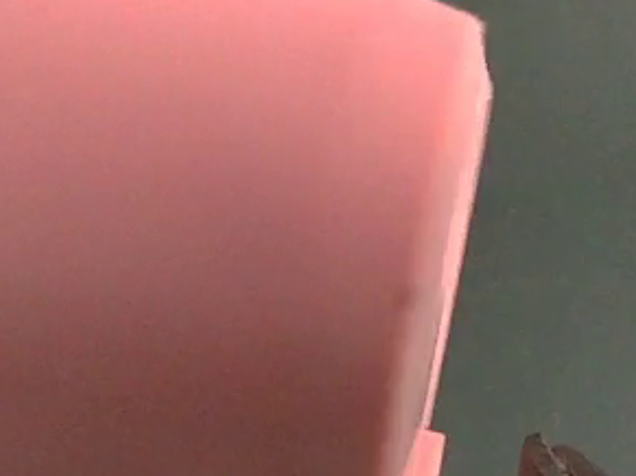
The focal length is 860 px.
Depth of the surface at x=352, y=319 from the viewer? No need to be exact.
5cm
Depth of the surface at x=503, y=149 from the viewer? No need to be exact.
26cm
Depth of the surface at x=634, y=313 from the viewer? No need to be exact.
36cm
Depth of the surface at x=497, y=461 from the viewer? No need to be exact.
25cm
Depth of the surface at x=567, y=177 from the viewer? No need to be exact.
31cm
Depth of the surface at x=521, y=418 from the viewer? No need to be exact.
27cm
